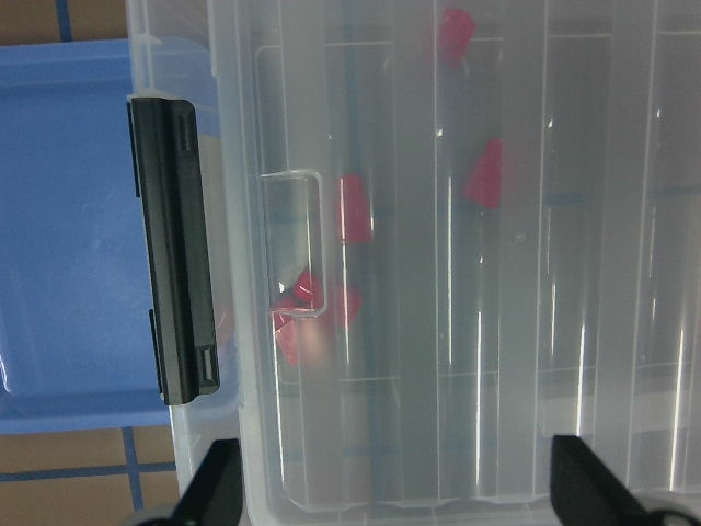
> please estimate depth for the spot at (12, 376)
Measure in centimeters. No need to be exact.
48 cm.
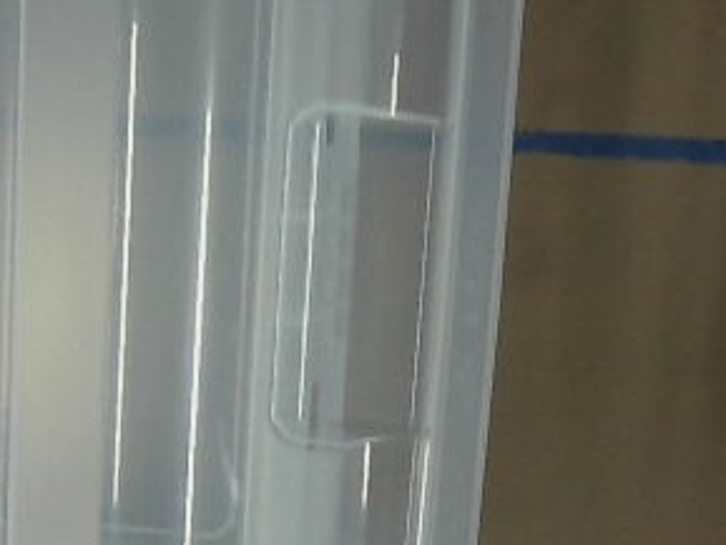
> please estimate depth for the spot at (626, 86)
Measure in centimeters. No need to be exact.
45 cm.
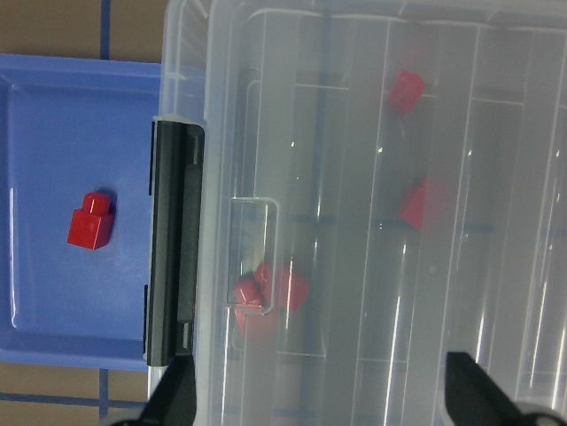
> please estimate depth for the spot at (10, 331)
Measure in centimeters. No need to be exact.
47 cm.
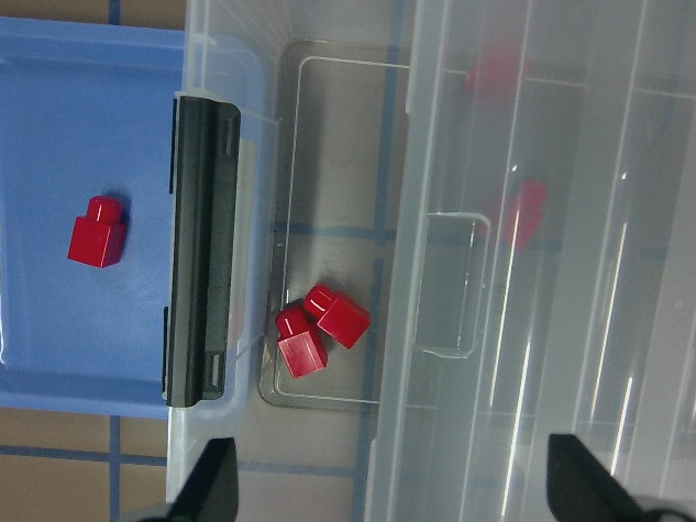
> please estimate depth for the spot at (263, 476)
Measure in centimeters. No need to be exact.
49 cm.
